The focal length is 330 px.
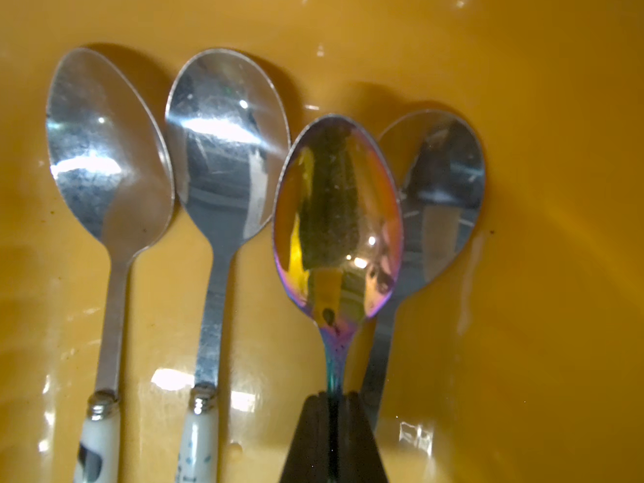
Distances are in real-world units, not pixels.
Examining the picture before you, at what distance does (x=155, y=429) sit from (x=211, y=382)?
28mm

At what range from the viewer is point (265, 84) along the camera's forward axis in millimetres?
82

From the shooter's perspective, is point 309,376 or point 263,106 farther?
point 309,376

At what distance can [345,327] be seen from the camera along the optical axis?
84mm

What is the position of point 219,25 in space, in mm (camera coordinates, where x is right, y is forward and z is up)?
(-25, 77, 48)

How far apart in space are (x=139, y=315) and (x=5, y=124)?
6.0 centimetres

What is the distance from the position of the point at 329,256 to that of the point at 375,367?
0.143 ft

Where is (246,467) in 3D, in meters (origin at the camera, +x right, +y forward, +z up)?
(-0.025, 0.112, -0.069)

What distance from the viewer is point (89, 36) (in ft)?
0.257

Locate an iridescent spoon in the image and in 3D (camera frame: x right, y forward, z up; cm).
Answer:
(338,217), at (0.4, 7.8, 0.6)

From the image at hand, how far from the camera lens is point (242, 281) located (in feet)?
0.346

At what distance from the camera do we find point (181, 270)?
0.106 metres

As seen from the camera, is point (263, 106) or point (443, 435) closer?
point (263, 106)

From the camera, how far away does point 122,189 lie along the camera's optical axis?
0.096m

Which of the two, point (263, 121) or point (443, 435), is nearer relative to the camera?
point (263, 121)

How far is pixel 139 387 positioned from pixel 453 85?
0.127 meters

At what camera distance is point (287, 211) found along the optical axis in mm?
80

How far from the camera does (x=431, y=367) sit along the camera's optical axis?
104mm

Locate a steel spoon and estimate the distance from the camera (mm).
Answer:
(440, 196), 89 mm
